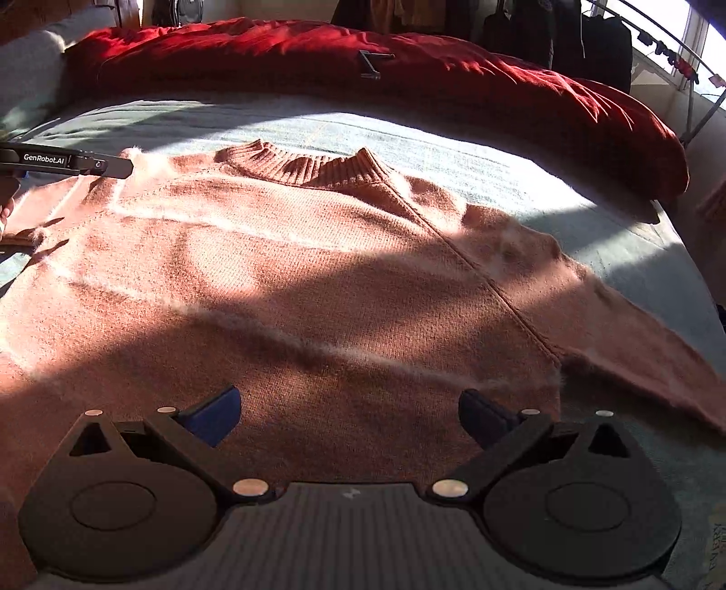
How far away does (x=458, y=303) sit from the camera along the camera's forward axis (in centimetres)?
22.9

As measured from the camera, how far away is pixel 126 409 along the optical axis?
0.524 ft

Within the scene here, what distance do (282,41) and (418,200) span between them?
1.914 feet

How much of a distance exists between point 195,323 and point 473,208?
0.277m

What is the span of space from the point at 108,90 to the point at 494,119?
0.992 m

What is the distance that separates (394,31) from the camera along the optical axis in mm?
1165

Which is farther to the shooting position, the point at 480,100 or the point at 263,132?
the point at 480,100

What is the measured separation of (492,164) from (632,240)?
0.827ft

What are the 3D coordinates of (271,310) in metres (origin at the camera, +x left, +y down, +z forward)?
(0.051, -0.001, 0.211)

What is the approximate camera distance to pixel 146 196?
11.51 inches

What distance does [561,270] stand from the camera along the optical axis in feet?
0.905

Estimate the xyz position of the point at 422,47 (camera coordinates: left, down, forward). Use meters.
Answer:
(-0.160, -0.595, 0.576)

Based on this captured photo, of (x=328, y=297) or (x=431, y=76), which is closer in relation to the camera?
(x=328, y=297)

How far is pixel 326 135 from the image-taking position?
419mm

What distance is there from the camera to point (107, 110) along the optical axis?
1.734ft

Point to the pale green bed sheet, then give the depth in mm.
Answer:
(499, 154), 439 mm

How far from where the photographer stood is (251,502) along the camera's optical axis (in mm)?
53

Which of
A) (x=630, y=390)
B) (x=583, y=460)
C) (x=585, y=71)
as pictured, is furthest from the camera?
(x=585, y=71)

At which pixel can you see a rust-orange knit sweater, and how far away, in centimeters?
[282,282], 23.0 centimeters
